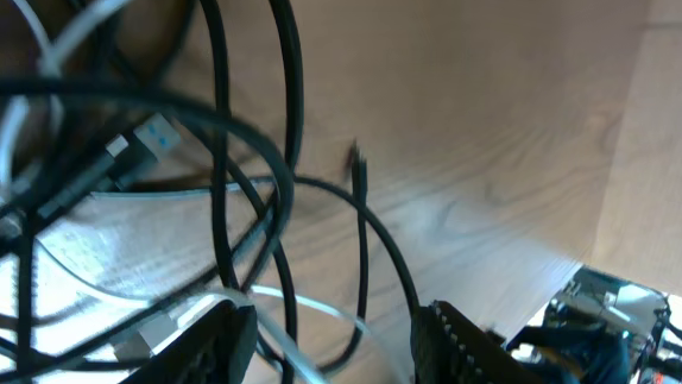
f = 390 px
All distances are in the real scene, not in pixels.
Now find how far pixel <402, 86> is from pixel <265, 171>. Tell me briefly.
Around 10.7 cm, point to point.

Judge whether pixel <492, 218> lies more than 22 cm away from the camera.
Yes

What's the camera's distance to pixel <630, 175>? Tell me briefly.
About 62.3 cm.

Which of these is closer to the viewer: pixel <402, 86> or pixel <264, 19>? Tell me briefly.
Pixel <264, 19>, I think.

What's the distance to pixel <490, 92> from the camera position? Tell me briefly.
31.7 cm from the camera.

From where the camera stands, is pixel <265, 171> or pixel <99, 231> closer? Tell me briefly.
I'd say pixel <99, 231>.

